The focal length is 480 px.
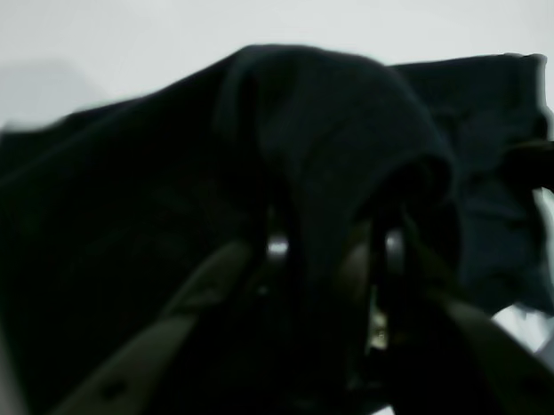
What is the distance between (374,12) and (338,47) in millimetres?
49

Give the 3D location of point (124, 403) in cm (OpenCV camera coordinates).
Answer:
(-1.9, 2.5, 6.2)

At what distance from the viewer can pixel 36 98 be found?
187 millimetres

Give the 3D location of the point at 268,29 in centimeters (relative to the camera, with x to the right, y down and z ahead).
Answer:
(-0.4, -9.1, 25.7)

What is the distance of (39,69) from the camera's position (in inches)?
7.43

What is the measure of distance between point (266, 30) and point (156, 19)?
61mm

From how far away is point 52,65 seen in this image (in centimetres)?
19.1

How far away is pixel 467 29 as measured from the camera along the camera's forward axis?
1.336 feet

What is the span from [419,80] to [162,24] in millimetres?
196

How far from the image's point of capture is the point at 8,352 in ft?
0.524

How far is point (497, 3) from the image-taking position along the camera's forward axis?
0.458 metres

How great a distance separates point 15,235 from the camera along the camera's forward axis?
0.158m

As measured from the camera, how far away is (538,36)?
53.6 cm

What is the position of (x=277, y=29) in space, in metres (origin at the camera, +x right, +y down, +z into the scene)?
(0.001, -0.093, 0.261)

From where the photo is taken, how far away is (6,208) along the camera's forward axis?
0.160m

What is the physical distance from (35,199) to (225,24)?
12.8 cm
